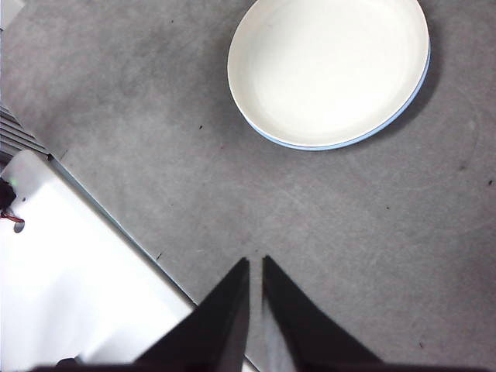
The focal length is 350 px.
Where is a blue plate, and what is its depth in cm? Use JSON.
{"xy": [403, 108], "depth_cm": 31.6}
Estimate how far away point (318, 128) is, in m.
0.356
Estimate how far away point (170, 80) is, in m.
0.456
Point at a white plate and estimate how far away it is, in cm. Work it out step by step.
Pixel: (329, 70)
Opposite edges: (228, 75), (425, 75)
Apparent size = 425 - 228 = 197 px
True size ~ 19.8 cm
Depth = focal length * true size / apparent size = 350 * 19.8 / 197 = 35.2 cm
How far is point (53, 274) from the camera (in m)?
0.423
